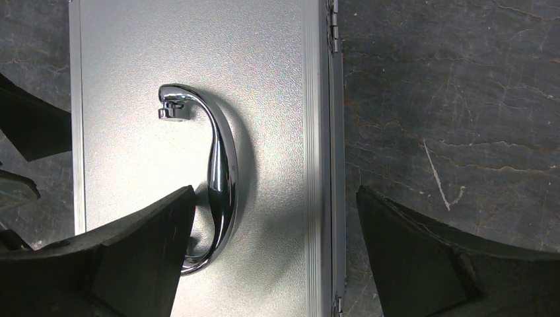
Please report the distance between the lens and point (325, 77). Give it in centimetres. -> 13.7
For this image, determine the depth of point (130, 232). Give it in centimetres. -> 8.6
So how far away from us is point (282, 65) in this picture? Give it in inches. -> 5.5
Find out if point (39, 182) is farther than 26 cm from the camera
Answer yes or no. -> yes
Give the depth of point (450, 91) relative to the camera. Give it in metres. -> 0.258
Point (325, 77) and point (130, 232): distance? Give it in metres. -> 0.104
